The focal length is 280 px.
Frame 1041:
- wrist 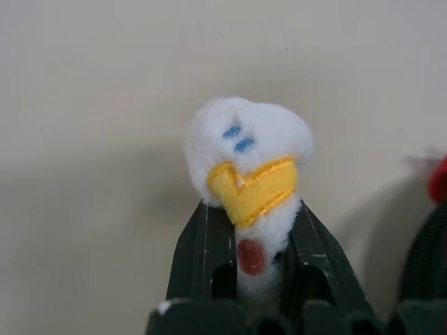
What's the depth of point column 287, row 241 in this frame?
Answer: 6.8 cm
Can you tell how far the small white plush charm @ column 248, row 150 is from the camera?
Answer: 7.2 cm
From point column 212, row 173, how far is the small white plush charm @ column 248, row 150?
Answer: 1.1 cm
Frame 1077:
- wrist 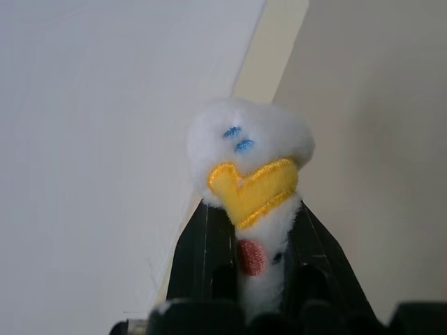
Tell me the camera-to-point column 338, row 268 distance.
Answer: 6.3 cm
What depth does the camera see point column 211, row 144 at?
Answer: 7.3 cm
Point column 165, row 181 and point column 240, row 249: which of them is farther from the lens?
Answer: point column 165, row 181
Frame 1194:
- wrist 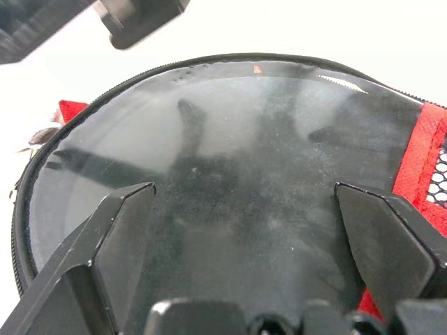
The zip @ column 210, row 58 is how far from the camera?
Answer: 18.4 cm
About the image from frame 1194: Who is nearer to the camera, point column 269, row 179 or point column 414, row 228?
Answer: point column 414, row 228
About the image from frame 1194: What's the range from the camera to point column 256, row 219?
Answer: 11.0 cm
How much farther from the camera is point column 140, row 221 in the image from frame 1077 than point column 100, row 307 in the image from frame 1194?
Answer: 39.6 cm
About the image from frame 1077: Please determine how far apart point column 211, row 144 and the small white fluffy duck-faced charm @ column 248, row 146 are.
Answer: 1.0 cm
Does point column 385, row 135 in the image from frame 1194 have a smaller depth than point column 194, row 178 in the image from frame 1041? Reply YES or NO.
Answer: NO
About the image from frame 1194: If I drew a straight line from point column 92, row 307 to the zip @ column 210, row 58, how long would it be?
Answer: 16.3 cm
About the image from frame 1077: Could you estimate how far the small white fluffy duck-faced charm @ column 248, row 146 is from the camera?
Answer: 7.0 cm
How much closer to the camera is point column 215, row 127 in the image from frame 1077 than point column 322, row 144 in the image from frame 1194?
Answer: 5.5 cm
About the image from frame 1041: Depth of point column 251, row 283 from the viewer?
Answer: 6.7 cm
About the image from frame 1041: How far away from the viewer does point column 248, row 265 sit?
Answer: 6.7 cm
